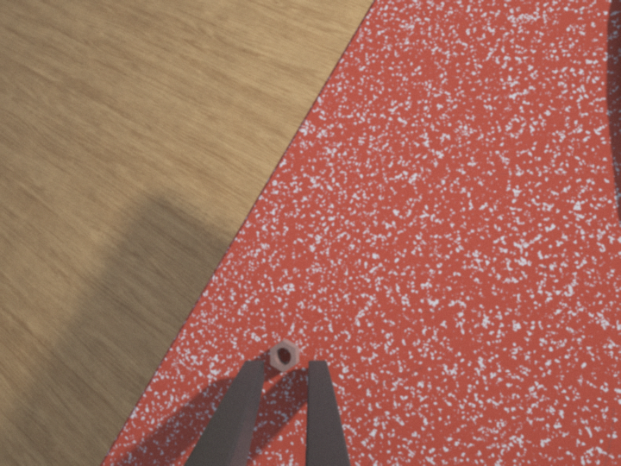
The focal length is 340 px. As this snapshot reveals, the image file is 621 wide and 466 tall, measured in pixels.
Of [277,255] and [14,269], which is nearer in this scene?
[277,255]

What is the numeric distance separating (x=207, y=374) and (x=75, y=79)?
132.7cm

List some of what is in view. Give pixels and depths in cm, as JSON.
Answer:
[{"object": "nut", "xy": [277, 359], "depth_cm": 12.5}]

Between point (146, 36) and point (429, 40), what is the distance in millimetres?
1206

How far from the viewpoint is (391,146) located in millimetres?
131

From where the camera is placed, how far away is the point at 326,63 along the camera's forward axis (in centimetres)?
89.4

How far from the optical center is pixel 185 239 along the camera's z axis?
910 mm

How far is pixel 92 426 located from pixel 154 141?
31.11 inches

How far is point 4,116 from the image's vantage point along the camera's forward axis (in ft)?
3.772

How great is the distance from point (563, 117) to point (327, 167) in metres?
0.085

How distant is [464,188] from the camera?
122 mm

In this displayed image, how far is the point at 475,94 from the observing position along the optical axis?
0.415ft

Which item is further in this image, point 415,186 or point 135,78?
point 135,78

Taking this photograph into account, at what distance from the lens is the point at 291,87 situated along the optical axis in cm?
90.7

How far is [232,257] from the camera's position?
0.139 metres

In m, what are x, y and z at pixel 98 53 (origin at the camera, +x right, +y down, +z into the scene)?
(-0.684, -0.581, 1.094)

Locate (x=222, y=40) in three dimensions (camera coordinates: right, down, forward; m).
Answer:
(-0.257, -0.559, 0.986)
